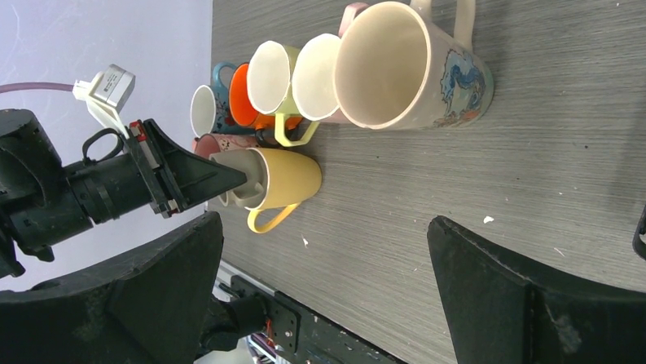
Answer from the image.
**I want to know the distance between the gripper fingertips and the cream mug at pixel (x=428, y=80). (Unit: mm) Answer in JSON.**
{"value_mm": 141}

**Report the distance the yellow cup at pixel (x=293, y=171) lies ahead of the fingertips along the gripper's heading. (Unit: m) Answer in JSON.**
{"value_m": 0.222}

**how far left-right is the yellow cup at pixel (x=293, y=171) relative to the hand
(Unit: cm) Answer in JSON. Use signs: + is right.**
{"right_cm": -4.5}

